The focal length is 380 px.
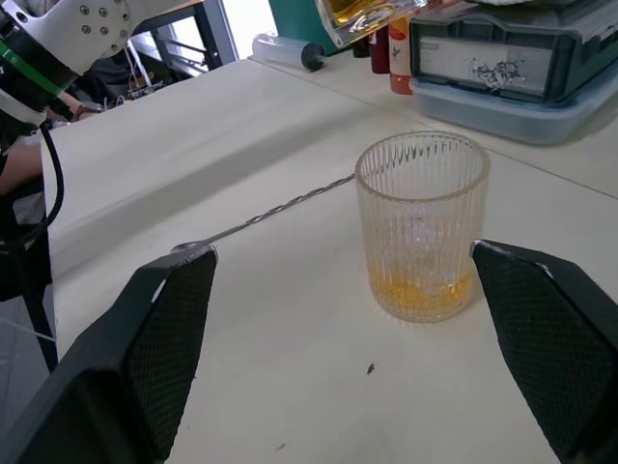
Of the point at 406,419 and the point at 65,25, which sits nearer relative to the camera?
the point at 406,419

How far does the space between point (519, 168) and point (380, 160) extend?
0.579 feet

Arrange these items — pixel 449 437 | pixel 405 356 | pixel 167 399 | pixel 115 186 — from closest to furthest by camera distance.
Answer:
pixel 167 399 < pixel 449 437 < pixel 405 356 < pixel 115 186

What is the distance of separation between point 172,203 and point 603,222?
1.211 ft

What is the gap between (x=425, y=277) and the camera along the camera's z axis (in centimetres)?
21.1

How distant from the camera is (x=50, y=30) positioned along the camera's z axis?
271 millimetres

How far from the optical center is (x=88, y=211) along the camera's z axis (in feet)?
1.333

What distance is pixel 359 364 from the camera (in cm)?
22.0

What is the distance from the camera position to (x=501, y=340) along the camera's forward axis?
0.091 m

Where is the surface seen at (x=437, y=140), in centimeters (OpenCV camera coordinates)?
(7.5, -5.0, 22.0)

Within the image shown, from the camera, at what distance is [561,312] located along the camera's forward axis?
68mm

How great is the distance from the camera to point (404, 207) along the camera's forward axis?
7.22 inches

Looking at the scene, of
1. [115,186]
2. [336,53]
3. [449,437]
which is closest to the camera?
[449,437]

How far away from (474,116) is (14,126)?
401mm

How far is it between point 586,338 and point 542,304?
0.012m

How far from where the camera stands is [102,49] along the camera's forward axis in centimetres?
29.4

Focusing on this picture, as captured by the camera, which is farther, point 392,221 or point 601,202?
point 601,202

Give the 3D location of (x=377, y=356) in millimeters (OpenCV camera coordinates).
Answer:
(40, 75, 222)

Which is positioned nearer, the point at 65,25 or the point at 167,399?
the point at 167,399

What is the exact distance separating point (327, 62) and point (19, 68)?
1.546ft

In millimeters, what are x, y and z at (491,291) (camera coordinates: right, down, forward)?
(46, 16, 94)

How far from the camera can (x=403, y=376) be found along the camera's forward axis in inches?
8.24

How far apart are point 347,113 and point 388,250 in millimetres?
311
